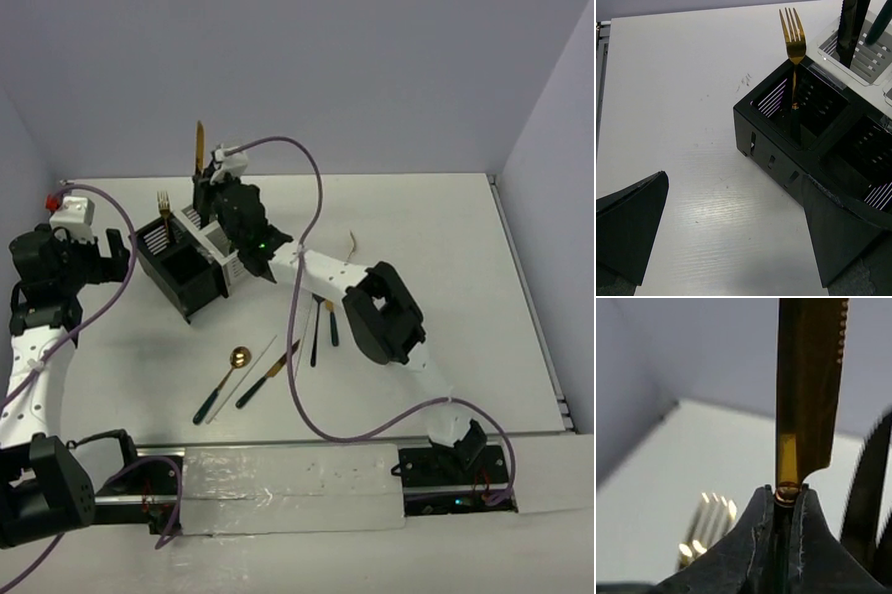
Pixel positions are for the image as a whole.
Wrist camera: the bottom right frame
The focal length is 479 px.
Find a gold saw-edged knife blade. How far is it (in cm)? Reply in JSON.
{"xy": [815, 310], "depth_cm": 11.3}
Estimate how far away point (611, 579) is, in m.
0.436
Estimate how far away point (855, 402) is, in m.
0.452
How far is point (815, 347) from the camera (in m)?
0.118
